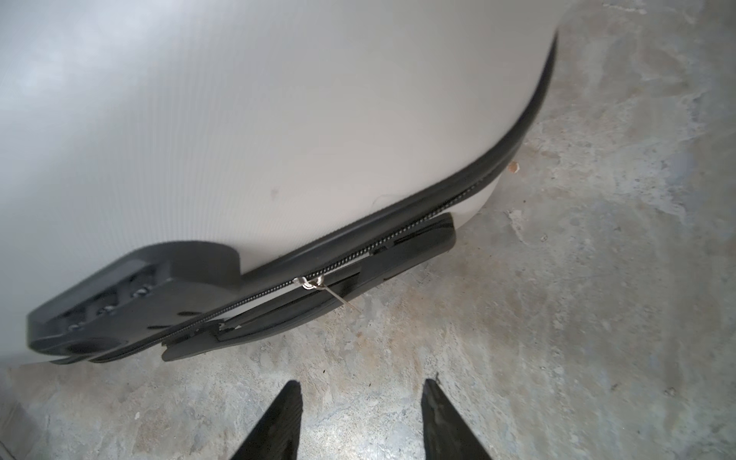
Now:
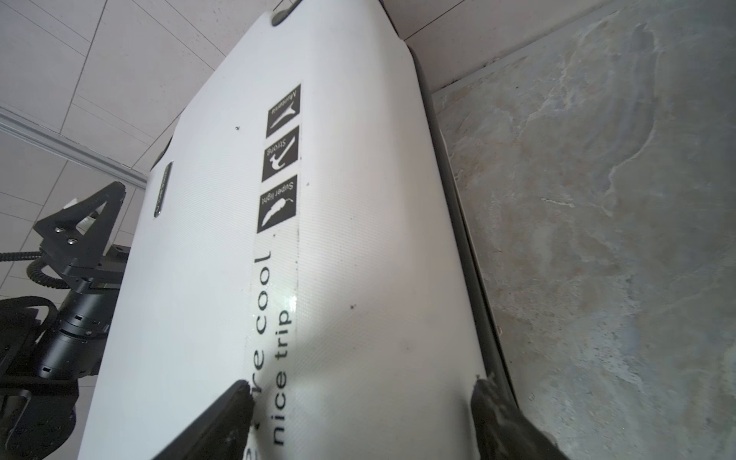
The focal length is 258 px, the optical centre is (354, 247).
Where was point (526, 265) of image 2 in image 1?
[566, 88]
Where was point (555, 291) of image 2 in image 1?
[597, 117]
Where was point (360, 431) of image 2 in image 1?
moved
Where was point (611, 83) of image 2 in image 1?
out of view
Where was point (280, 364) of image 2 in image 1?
moved
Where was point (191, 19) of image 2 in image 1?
out of view
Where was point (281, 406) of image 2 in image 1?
moved
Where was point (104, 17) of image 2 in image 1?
out of view
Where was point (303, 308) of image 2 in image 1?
moved
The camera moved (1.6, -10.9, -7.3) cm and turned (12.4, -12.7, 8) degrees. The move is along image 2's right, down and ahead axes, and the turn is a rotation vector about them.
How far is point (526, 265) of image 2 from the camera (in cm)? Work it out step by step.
Same point in image 1: (566, 88)
Lens distortion: small, but non-square pixels can throw off triangulation
Estimated depth ≈ 24.7 cm
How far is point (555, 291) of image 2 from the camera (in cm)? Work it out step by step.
Same point in image 1: (597, 117)
Lens distortion: small, but non-square pixels can throw off triangulation
Estimated depth ≈ 22.8 cm
